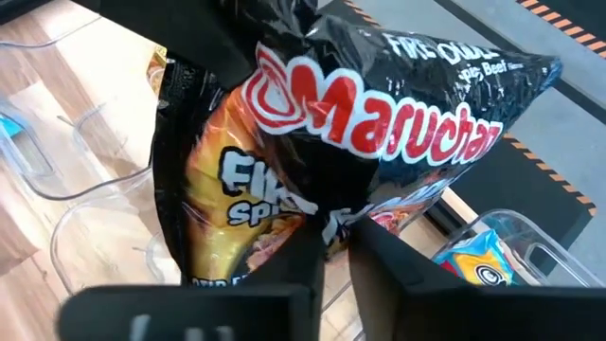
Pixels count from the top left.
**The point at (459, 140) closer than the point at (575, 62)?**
Yes.

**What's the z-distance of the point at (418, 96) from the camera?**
Roughly 8.4 cm.

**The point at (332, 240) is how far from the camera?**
Roughly 10.1 cm.

